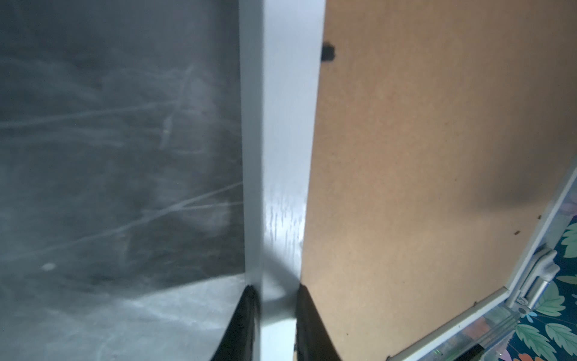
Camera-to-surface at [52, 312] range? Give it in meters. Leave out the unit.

0.075

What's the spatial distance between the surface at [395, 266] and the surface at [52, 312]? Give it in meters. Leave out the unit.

0.177

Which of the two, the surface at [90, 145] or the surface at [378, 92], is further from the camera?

surface at [378, 92]

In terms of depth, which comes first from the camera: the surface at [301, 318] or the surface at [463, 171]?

surface at [301, 318]

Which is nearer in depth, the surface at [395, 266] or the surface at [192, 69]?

surface at [192, 69]

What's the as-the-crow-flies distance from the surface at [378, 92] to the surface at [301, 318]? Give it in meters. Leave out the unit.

0.090

